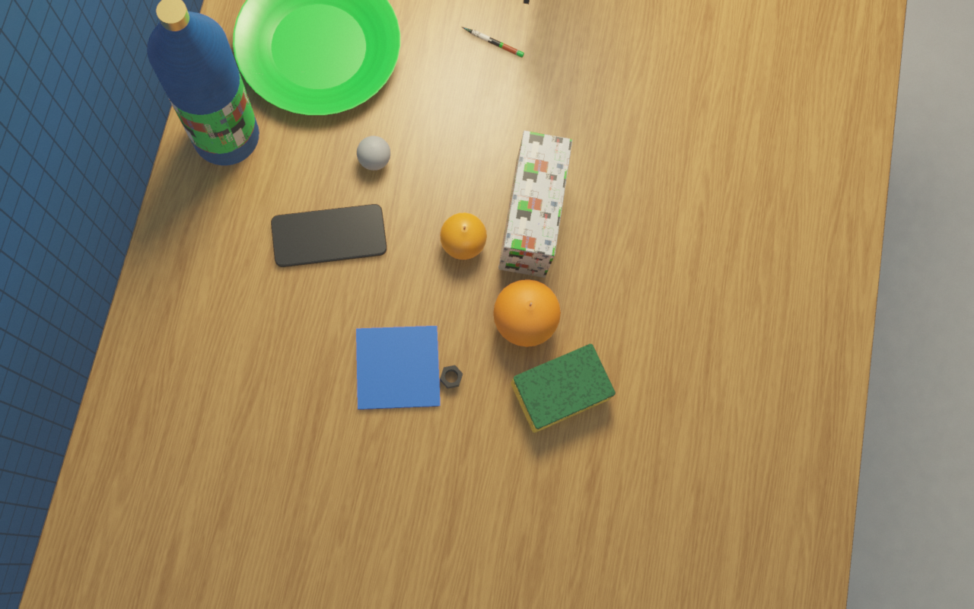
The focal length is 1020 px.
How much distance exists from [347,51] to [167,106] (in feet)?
1.845

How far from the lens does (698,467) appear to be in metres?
1.281

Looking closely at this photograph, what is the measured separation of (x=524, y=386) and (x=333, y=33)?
1.812 feet

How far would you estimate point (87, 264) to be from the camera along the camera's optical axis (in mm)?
1591

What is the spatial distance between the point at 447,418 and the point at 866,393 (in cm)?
54.2

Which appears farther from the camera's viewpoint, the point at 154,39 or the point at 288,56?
the point at 288,56

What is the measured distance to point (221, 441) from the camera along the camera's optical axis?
1.250m

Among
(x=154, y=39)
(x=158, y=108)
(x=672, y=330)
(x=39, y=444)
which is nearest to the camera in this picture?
(x=154, y=39)

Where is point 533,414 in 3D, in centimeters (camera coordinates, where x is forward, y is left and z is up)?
(124.4, -5.7, -13.4)

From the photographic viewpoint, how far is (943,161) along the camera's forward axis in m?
2.436

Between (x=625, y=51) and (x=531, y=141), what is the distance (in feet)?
0.823

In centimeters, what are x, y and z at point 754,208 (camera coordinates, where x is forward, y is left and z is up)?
(137.4, -36.0, 12.9)

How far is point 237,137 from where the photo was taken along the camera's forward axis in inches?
50.25

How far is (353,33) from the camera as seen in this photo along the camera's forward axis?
139.4 cm

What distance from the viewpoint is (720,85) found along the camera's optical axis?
141.7 cm

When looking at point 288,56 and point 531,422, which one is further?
point 288,56

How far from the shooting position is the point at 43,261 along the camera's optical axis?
1428 mm
